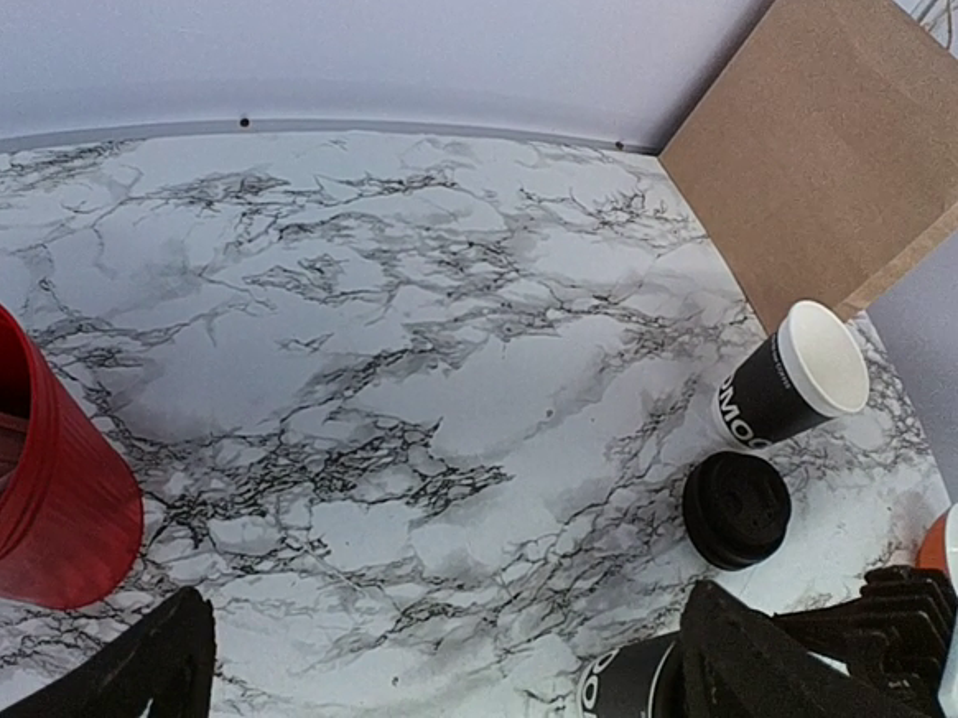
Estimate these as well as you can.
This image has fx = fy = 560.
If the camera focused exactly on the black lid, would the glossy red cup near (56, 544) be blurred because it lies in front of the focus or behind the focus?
in front of the focus
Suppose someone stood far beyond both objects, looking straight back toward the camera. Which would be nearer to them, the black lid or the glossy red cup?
the black lid
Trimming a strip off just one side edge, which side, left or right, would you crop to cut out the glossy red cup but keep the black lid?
left
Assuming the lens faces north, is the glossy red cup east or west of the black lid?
west
